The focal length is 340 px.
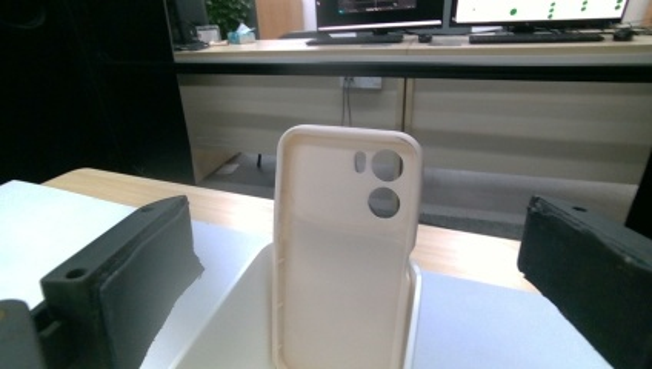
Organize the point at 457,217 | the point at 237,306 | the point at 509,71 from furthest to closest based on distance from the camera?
the point at 457,217 → the point at 509,71 → the point at 237,306

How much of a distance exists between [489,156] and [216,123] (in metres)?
1.289

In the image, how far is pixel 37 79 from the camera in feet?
4.098

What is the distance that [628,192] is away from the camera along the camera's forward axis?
1.367 metres

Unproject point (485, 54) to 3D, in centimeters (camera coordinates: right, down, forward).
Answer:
(57.3, -46.3, 119.2)

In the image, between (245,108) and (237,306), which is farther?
(245,108)

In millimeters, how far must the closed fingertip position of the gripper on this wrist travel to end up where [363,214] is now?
80

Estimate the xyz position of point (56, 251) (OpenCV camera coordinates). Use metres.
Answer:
(-0.299, 0.075, 0.367)

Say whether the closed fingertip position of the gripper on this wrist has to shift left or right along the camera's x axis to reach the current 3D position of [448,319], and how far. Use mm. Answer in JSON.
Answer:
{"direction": "right", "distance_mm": 89}

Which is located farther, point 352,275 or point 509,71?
point 509,71

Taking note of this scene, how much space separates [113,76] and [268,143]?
0.695m

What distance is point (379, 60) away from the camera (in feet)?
3.282

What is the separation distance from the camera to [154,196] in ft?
1.676

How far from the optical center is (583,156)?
122.4 centimetres

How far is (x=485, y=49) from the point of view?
3.838 feet

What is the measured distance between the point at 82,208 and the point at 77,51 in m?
1.156

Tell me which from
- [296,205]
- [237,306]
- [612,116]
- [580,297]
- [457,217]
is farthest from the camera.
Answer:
[457,217]

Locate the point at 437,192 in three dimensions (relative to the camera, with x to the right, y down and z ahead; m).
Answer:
(0.574, 0.048, 1.709)

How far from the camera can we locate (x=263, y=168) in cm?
208.0

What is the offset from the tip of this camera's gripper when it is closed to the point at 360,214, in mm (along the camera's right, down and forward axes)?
(11, 11, 79)

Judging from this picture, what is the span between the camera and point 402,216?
183 millimetres

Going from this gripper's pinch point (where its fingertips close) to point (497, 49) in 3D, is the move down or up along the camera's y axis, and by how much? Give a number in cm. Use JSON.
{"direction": "up", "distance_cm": 46.8}

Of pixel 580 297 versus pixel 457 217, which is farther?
pixel 457 217

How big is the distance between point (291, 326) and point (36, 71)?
1558 millimetres

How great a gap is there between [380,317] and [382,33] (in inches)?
63.66

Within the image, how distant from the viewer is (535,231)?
0.274ft

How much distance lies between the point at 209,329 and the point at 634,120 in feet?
4.873
